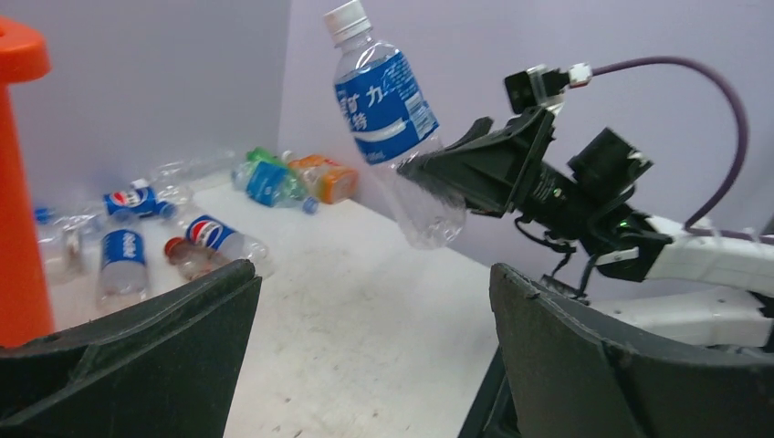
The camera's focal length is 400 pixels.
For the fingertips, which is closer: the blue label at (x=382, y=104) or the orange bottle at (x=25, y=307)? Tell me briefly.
My pick is the blue label.
